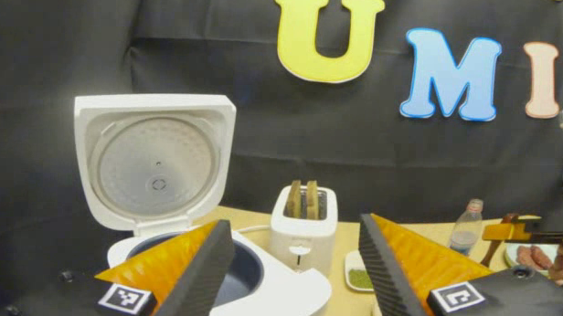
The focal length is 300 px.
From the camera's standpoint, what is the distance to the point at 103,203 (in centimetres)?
38.8

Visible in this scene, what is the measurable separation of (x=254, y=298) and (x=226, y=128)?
29.8cm

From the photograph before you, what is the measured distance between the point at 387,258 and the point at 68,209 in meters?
0.934

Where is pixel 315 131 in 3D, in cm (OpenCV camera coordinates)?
(11.1, -9.5, 93.5)

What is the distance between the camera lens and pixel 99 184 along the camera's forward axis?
36.9cm

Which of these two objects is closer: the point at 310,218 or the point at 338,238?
the point at 310,218

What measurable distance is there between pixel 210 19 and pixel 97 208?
78.4 cm

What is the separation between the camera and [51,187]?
655 mm

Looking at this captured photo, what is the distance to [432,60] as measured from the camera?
80.8 cm

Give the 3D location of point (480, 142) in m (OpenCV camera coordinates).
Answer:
(0.703, -0.027, 0.865)

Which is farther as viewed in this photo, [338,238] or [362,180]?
[362,180]

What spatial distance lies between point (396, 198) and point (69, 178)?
3.504 ft

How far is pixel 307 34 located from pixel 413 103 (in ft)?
1.417

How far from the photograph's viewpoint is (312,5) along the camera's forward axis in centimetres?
79.7

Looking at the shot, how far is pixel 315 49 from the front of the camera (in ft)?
2.802

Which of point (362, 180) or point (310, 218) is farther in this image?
point (362, 180)

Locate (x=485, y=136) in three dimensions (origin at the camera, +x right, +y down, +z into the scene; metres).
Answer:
(0.724, -0.047, 0.855)

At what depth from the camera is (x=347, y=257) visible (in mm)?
691

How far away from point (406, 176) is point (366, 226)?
88.9 cm

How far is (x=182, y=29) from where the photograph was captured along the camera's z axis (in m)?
0.871

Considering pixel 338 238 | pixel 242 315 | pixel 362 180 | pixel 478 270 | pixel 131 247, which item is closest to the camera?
pixel 478 270

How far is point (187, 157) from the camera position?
0.457m

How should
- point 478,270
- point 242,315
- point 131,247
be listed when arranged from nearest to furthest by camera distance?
1. point 478,270
2. point 242,315
3. point 131,247
